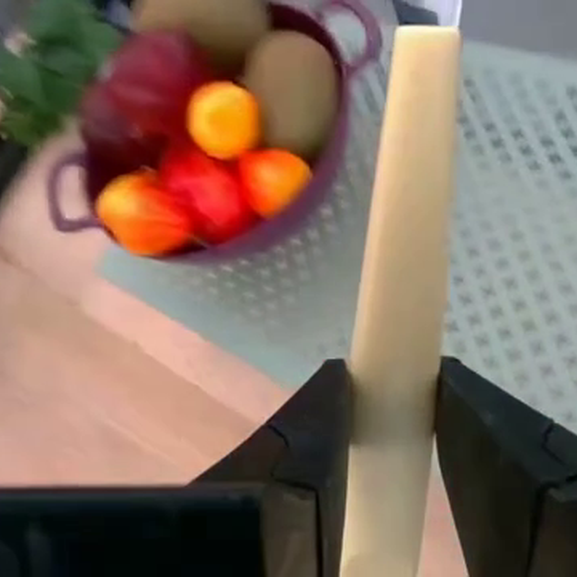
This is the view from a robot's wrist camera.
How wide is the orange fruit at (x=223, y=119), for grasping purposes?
roughly 1.2 inches
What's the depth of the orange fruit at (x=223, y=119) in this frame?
roughly 8.7 inches
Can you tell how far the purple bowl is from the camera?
roughly 9.2 inches
